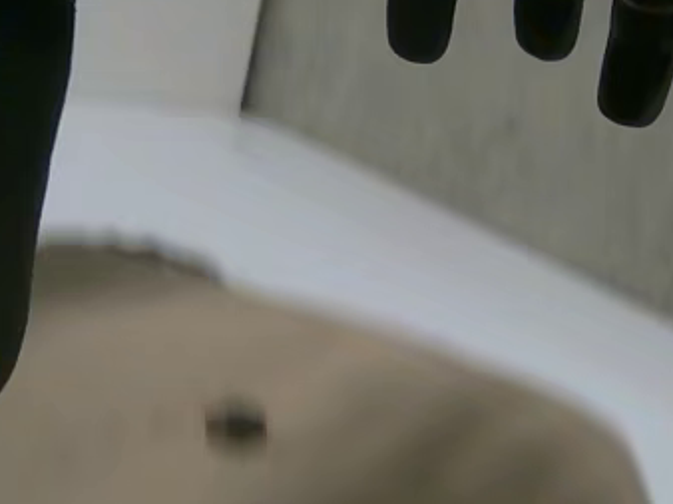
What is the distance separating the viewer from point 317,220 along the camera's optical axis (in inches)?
27.68

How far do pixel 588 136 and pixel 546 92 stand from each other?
0.057 metres

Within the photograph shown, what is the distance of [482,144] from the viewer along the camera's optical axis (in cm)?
74.9

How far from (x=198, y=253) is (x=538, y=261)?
29.8 cm

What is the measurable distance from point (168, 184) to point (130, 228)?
3.44 inches

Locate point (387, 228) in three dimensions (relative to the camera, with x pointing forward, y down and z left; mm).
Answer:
(711, -20, -47)

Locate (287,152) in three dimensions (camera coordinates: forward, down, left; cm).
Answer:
(84.0, -10.2, 4.9)

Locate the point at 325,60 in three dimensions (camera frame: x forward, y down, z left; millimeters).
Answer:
(886, -206, 10)

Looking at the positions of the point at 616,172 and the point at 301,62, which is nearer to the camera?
the point at 616,172

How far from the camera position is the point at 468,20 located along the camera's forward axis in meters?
0.753

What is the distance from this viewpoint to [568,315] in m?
0.610

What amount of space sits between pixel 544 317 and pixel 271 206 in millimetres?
263

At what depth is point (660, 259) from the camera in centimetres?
63.4

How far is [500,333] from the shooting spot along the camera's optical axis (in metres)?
0.573

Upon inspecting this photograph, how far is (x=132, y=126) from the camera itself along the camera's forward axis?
31.95 inches

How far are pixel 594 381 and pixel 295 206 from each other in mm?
317

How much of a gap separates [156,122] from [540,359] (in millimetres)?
485

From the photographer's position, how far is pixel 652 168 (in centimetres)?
63.7

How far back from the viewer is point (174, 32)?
0.871 meters
